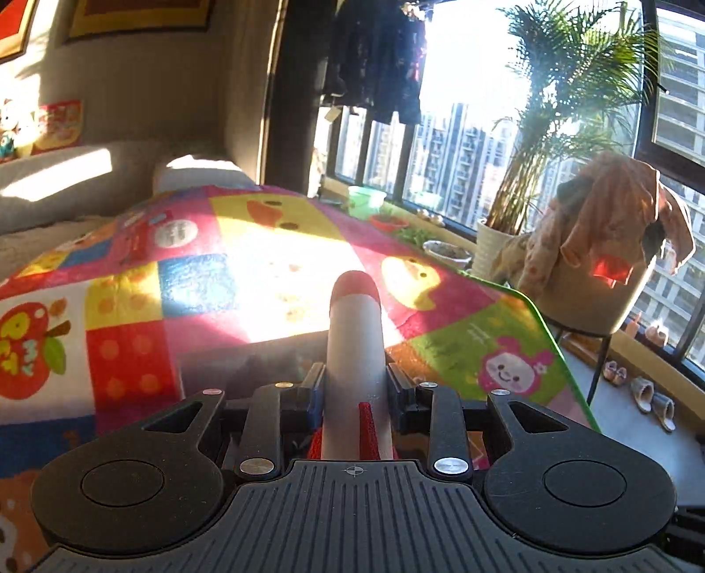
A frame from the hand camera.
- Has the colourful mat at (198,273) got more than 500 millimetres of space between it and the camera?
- No.
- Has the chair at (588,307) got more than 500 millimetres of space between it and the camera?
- Yes.
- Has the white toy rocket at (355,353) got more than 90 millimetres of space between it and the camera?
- Yes.
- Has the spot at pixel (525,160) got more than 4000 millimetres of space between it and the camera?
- No.
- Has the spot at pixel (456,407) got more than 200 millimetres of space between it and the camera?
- No.
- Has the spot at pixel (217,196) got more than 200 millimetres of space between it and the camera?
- Yes.
